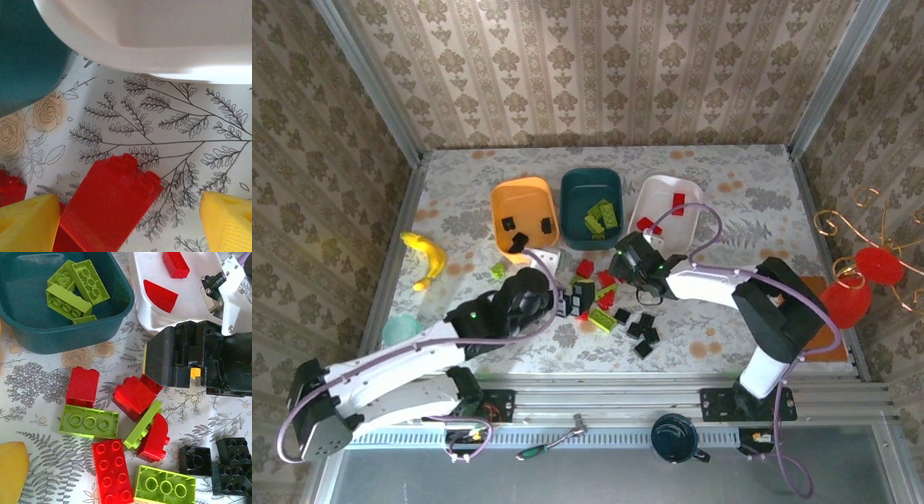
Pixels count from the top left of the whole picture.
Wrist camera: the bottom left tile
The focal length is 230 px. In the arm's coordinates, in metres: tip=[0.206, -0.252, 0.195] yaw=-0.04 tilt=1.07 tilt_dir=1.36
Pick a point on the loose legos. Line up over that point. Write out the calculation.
Loose legos: at (108, 473)
Going straight down, the gripper lands at: (94, 494)
Error right in the picture ≈ 0.010 m
Error up in the picture ≈ 0.017 m
Picture right, in the arm's axes = (cos(yaw), sin(yaw)) = (cos(-0.04), sin(-0.04)) = (0.999, -0.040)
Picture up, in the arm's axes = (-sin(yaw), cos(yaw)) = (0.040, 0.999)
Move = error right · picture right + error up · picture up = 0.010 · (0.999, -0.040) + 0.017 · (0.040, 0.999) = (0.011, 0.017) m
New position = tip + move = (0.206, -0.252) + (0.011, 0.017) = (0.217, -0.235) m
Distance to move = √(0.011² + 0.017²) = 0.02025 m
Already lined up (within 0.02 m)? 0.02025 ≥ 0.02, so no
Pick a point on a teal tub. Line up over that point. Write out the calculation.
Teal tub: at (11, 270)
Going straight down, the gripper lands at: (94, 494)
Error right in the picture ≈ -0.158 m
Error up in the picture ≈ 0.303 m
Picture right, in the arm's axes = (cos(yaw), sin(yaw)) = (cos(-0.04), sin(-0.04)) = (0.999, -0.040)
Picture up, in the arm's axes = (-sin(yaw), cos(yaw)) = (0.040, 0.999)
Move = error right · picture right + error up · picture up = -0.158 · (0.999, -0.040) + 0.303 · (0.040, 0.999) = (-0.146, 0.309) m
New position = tip + move = (0.206, -0.252) + (-0.146, 0.309) = (0.060, 0.057) m
Distance to move = √((-0.146)² + 0.309²) = 0.342 m
Already lined up (within 0.02 m)? 0.342 ≥ 0.02, so no
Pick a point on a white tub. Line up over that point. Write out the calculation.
White tub: at (146, 258)
Going straight down, the gripper lands at: (94, 494)
Error right in the picture ≈ 0.061 m
Error up in the picture ≈ 0.412 m
Picture right, in the arm's axes = (cos(yaw), sin(yaw)) = (cos(-0.04), sin(-0.04)) = (0.999, -0.040)
Picture up, in the arm's axes = (-sin(yaw), cos(yaw)) = (0.040, 0.999)
Move = error right · picture right + error up · picture up = 0.061 · (0.999, -0.040) + 0.412 · (0.040, 0.999) = (0.077, 0.409) m
New position = tip + move = (0.206, -0.252) + (0.077, 0.409) = (0.283, 0.157) m
Distance to move = √(0.077² + 0.409²) = 0.416 m
Already lined up (within 0.02 m)? 0.416 ≥ 0.02, so no
